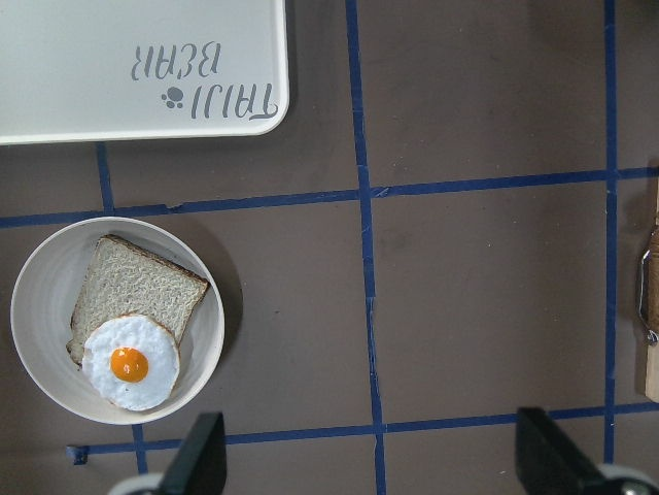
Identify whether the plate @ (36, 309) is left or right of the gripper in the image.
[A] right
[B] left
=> [B]
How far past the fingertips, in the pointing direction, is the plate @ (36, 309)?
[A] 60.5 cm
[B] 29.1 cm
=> [B]
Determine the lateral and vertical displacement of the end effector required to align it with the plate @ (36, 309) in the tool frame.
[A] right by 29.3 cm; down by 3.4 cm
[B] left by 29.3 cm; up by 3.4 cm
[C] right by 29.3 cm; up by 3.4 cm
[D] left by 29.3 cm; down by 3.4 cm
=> [D]
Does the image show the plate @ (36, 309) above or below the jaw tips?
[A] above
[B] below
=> [A]
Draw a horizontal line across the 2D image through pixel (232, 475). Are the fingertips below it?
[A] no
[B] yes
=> [A]
